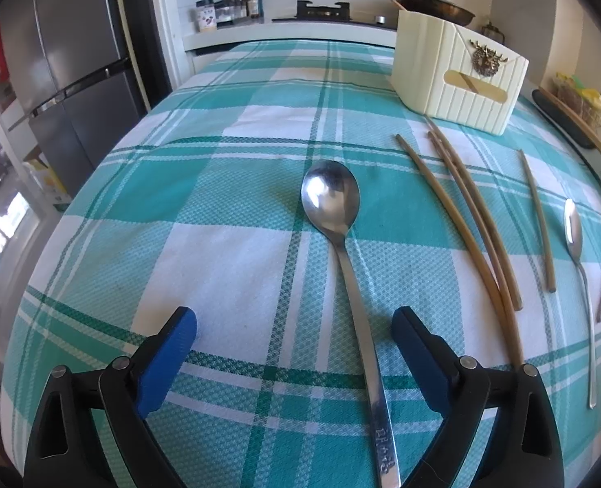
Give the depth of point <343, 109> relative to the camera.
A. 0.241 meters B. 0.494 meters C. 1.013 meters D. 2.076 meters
A
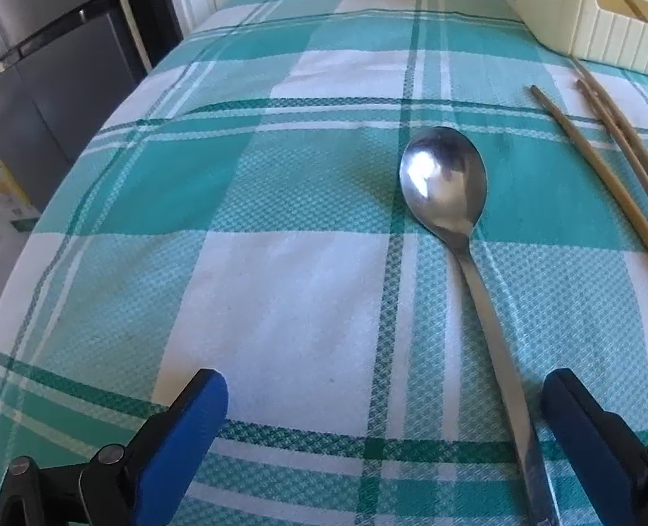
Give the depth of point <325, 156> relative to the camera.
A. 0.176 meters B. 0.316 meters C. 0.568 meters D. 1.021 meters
A
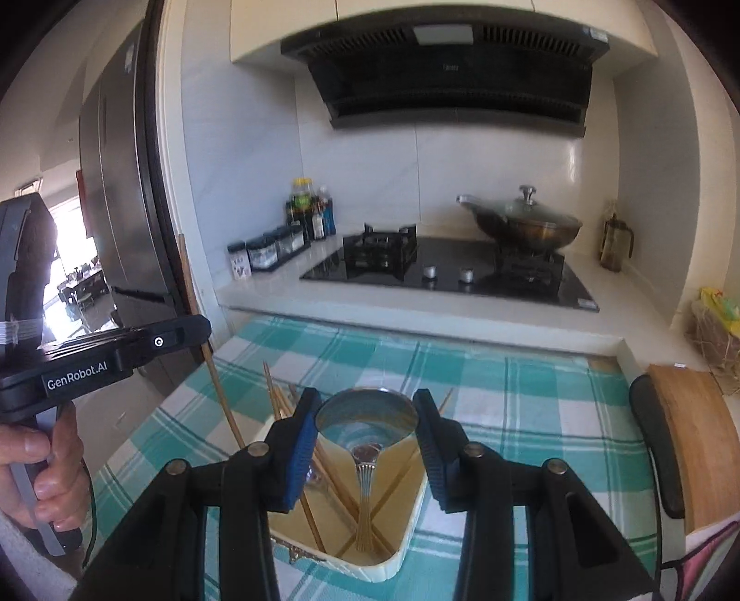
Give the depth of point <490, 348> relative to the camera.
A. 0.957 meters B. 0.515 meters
B
